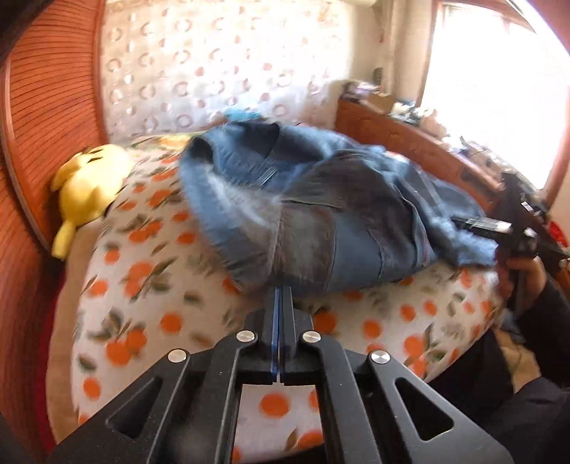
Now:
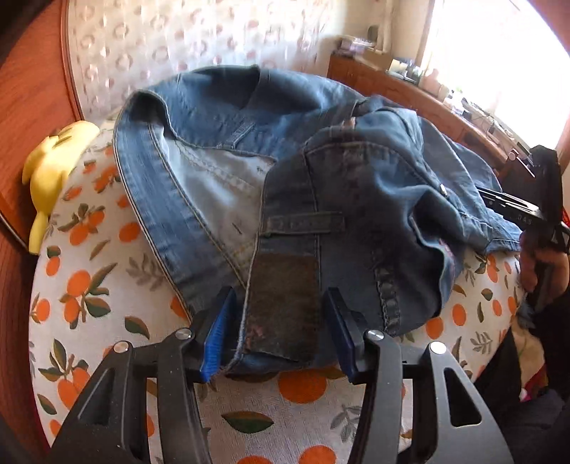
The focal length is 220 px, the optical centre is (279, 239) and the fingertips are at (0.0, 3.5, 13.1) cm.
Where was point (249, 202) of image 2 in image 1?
[274, 224]
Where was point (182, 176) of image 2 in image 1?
[226, 203]
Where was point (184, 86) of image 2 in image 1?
[224, 136]
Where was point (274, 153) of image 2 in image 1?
[292, 193]
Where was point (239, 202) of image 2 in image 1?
[268, 224]
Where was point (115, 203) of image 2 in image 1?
[171, 217]
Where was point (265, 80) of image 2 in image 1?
[283, 135]
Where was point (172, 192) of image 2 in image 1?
[223, 213]
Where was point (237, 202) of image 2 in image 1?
[266, 224]
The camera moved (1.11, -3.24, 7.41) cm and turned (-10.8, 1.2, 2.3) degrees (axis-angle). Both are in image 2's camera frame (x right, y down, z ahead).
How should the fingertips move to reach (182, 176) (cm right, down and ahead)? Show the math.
In image 1: (226, 203)
Lens distortion: too large to triangulate
Estimated depth ~ 16.1 cm
Right of the camera ~ -7.9 cm
Down from the camera ~ -5.1 cm
Offset = (right, down, depth) - fingertips = (-7.9, -5.1, 16.1) - (0.0, 3.5, 13.1) = (-7.9, -8.6, 3.0) cm
Between the fingers? no
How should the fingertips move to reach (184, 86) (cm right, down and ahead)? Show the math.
In image 1: (224, 136)
Lens distortion: too large to triangulate
Estimated depth ~ 18.0 cm
Right of the camera ~ -10.5 cm
Down from the camera ~ -16.7 cm
Offset = (right, down, depth) - fingertips = (-10.5, -16.7, 18.0) - (0.0, 3.5, 13.1) = (-10.5, -20.2, 4.9) cm
Between the fingers? no
